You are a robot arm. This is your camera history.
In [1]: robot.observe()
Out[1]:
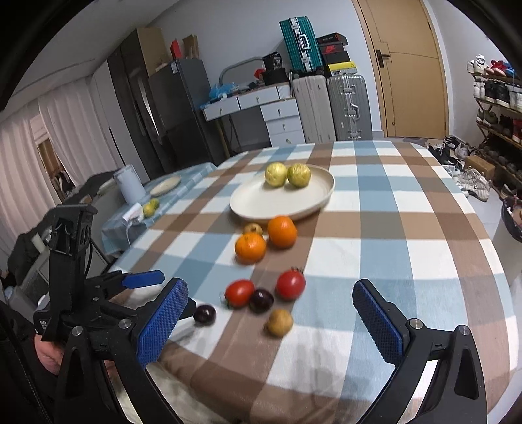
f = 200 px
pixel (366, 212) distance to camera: 1.0 feet.
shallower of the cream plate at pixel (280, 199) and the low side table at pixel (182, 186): The cream plate.
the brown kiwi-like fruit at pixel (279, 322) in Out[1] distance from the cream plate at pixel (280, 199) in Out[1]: 0.8 feet.
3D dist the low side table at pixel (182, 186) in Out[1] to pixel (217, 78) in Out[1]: 6.5 feet.
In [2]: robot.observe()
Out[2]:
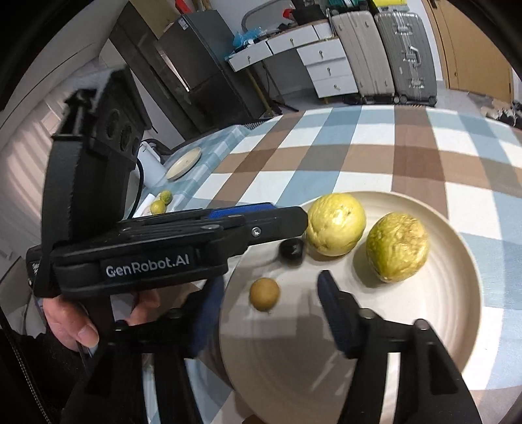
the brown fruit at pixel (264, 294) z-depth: 0.5 feet.
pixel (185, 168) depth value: 2.5 feet.
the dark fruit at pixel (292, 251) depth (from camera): 0.6 feet.
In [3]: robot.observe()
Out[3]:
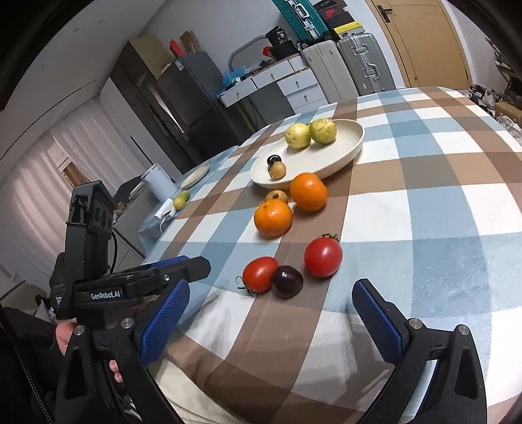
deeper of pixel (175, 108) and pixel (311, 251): Pixel (175, 108).
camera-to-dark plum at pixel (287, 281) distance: 0.5 feet.
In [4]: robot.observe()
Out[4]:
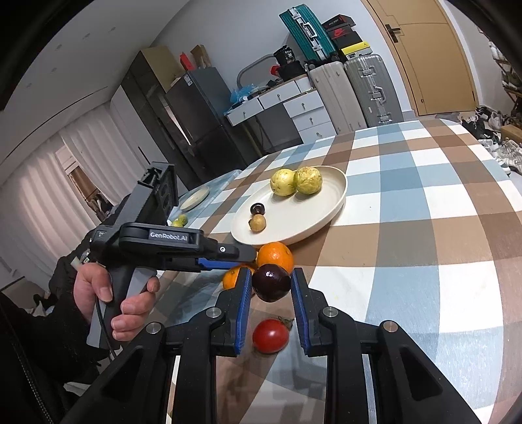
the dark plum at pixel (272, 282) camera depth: 0.4 feet.
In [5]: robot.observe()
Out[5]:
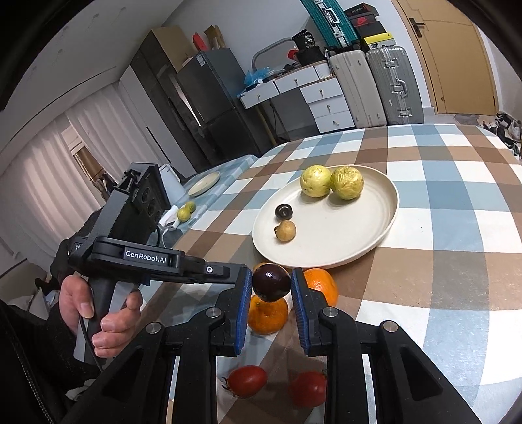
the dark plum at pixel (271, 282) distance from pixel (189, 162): 10.9 feet.
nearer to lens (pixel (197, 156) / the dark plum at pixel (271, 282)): The dark plum at pixel (271, 282).
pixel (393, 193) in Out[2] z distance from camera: 0.5 feet.
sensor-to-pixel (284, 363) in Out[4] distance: 0.5 feet.
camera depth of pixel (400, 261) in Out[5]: 0.6 feet.
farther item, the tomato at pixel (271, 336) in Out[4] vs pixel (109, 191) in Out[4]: Pixel (109, 191) in Out[4].
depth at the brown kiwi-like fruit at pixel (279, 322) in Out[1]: 0.5 feet.
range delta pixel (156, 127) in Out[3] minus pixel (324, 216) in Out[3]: 7.1 feet.
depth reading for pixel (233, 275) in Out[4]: 0.7 feet.
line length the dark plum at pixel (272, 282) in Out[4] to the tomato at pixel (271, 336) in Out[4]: 0.2 feet.
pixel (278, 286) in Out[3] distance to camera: 0.5 feet.
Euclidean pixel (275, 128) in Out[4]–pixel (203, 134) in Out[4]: 3.0 feet.
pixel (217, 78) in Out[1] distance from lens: 6.4 feet.
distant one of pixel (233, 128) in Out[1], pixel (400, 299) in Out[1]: Pixel (233, 128) in Out[1].
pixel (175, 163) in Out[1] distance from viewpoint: 8.1 feet.
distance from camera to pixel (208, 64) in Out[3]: 5.7 feet.
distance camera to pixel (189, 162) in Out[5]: 9.7 feet.
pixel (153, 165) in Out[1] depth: 8.5 feet.
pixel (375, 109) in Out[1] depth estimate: 5.9 feet.
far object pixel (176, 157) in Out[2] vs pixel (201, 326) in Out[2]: Pixel (176, 157) in Out[2].
